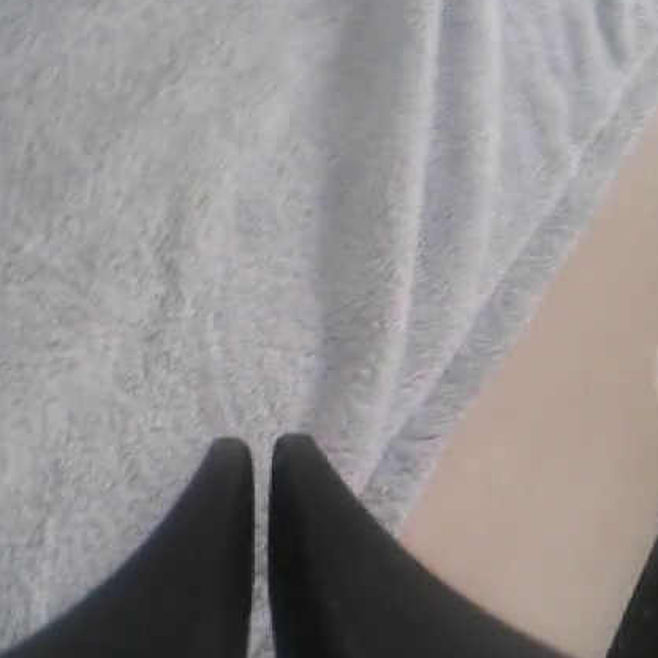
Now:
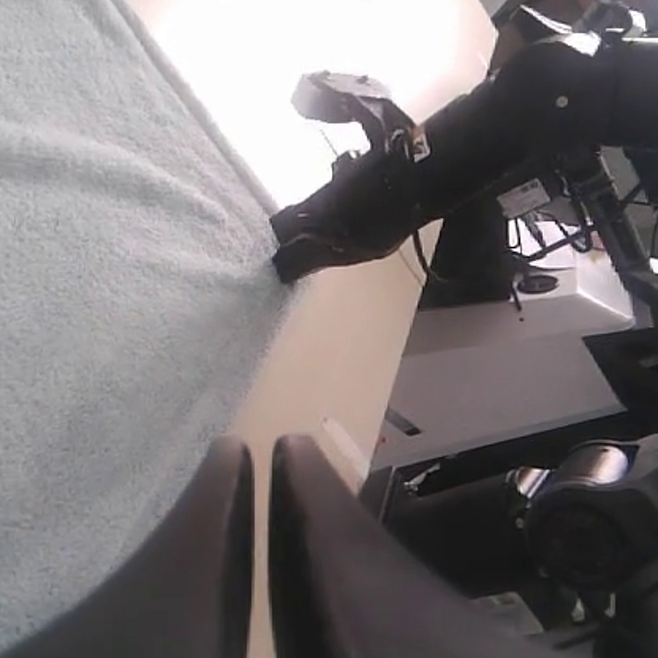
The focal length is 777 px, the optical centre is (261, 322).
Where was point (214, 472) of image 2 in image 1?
on the gripper
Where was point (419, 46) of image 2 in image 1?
out of view
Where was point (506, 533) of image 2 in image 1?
out of view
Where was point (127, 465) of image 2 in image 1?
[518, 239]
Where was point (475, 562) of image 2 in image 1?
out of view
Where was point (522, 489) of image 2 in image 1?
out of view
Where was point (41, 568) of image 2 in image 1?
[432, 326]
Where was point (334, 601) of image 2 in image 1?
on the gripper
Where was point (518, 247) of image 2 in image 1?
out of view
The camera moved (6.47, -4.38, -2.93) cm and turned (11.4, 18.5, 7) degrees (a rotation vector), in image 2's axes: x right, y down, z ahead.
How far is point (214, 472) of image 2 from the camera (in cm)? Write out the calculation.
Match in image 1: it moves with the camera, so can't triangulate
Depth by eye ≈ 10.2 cm
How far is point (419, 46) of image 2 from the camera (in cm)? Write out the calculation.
Match in image 1: out of view, so can't triangulate
Depth by eye ≈ 111.0 cm
